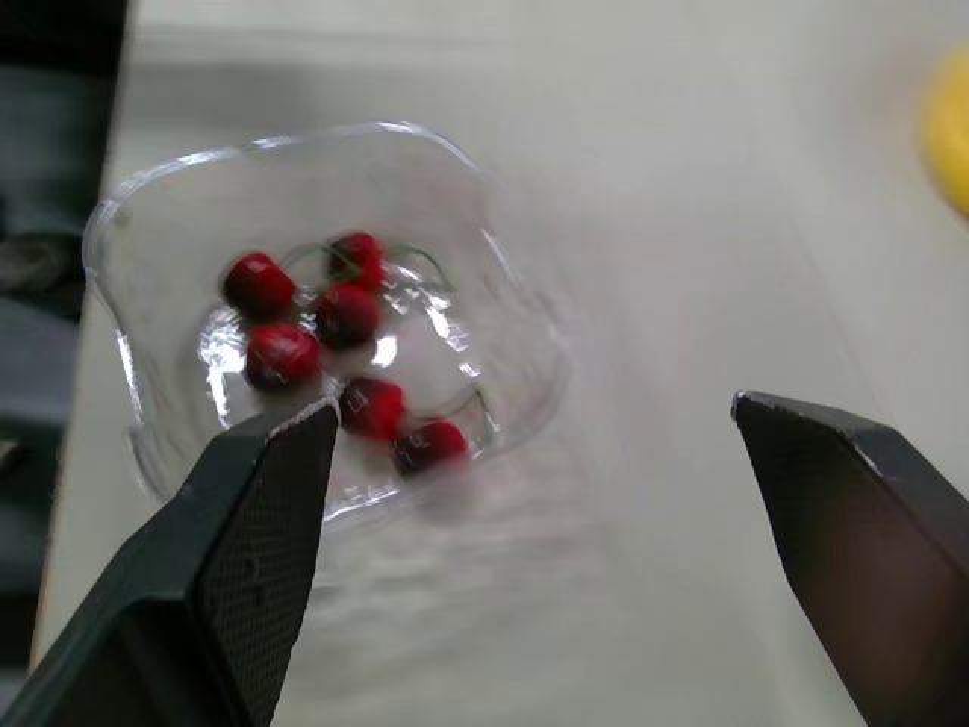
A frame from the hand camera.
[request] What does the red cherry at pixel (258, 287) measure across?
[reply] about 1.2 in
